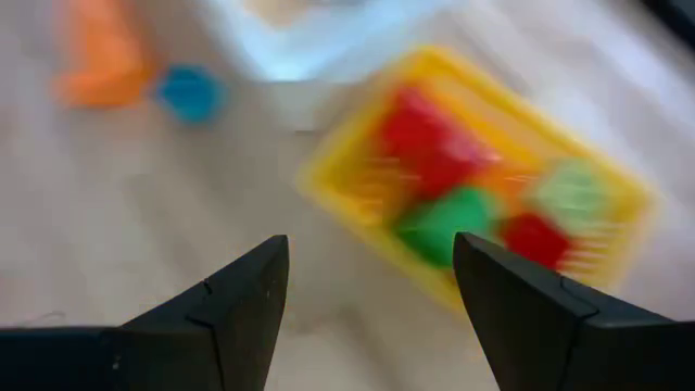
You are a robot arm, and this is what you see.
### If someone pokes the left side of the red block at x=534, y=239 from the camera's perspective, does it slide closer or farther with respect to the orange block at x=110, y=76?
farther

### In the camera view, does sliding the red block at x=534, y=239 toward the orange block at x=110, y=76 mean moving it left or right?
left

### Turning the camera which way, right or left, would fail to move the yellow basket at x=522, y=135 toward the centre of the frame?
left

